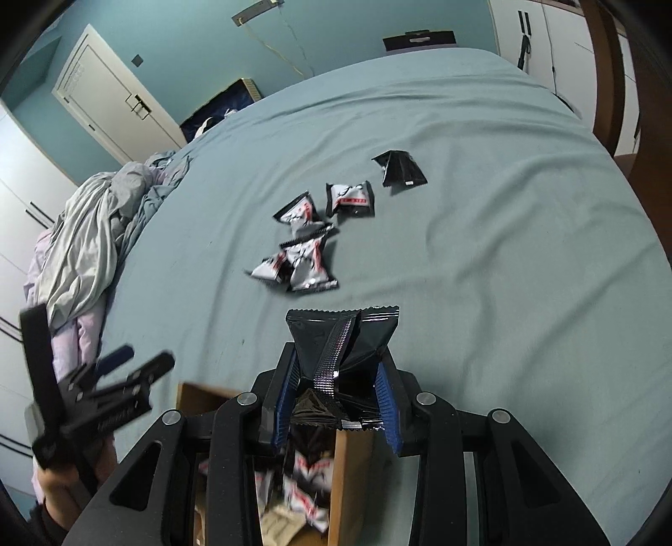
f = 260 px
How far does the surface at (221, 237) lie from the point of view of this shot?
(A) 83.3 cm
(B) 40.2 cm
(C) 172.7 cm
(B)
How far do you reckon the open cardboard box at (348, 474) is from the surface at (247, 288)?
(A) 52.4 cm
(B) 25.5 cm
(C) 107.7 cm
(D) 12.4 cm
(B)
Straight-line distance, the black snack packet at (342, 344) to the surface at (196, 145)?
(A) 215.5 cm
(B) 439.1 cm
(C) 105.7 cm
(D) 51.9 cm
(C)
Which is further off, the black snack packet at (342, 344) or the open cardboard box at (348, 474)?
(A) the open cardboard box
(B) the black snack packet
(A)
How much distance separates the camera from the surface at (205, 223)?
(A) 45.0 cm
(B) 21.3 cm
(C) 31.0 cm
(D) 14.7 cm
(A)
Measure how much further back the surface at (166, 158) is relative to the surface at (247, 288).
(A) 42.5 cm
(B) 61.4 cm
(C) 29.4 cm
(B)
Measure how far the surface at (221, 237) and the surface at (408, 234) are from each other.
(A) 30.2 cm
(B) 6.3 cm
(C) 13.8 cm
(A)
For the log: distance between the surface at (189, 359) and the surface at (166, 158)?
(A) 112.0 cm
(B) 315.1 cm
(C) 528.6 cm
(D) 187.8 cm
(A)
